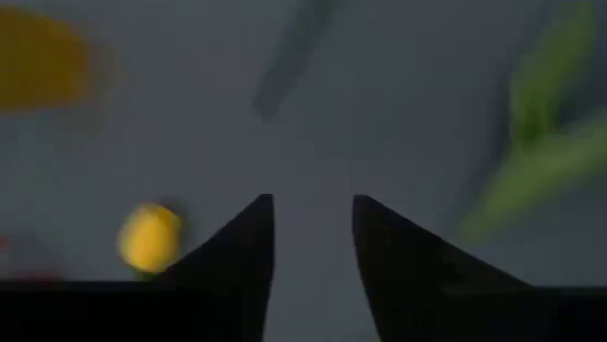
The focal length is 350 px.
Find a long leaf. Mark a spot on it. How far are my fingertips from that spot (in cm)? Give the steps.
Where the fingertips would meet: at (317, 207), depth ≈ 10.9 cm
Long leaf: at (544, 168), depth ≈ 15.8 cm
Ahead = object depth − fingertip depth = 15.8 − 10.9 = 4.9 cm
Right of the fingertips ≈ 10.8 cm
Down from the fingertips ≈ -0.9 cm
Distance = √(ahead² + right² + down²) = √(4.9² + 10.8² + (-0.9)²) = 11.9 cm
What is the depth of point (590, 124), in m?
0.158
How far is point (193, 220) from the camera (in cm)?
24.6
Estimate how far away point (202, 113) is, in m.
0.225
